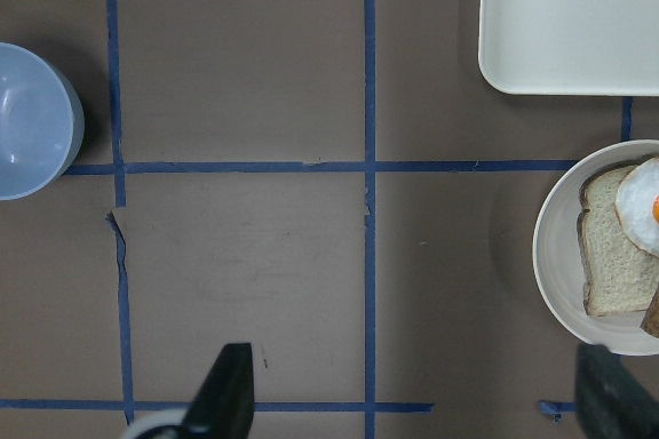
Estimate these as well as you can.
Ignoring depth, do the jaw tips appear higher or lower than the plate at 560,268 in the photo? lower
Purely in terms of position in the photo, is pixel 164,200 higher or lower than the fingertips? higher
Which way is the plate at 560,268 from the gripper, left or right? right
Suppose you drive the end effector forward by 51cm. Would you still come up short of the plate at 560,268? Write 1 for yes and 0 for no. 0
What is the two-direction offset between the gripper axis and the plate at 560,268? 16.4cm to the right / 7.6cm down
